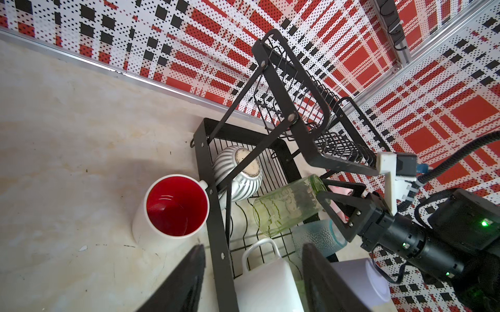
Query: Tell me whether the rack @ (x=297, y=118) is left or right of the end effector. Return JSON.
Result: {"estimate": "right"}
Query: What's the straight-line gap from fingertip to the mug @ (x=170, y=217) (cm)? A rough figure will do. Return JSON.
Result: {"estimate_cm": 24}
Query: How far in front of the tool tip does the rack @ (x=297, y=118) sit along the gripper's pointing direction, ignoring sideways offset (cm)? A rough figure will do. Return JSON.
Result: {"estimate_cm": 13}
